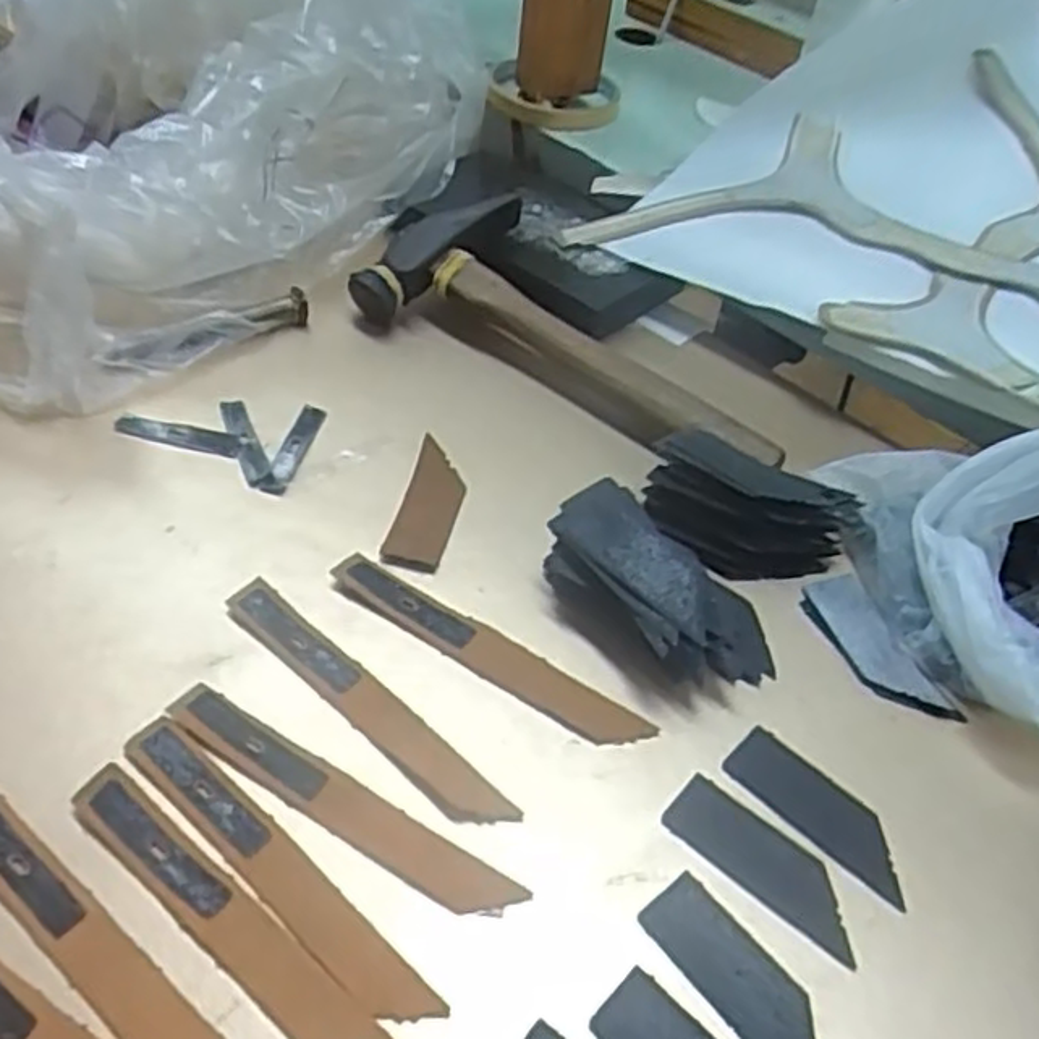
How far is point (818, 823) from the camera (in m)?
0.311
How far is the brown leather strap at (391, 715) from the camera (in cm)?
32.8
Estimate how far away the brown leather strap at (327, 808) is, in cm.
30.3
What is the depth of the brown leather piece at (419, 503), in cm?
39.2
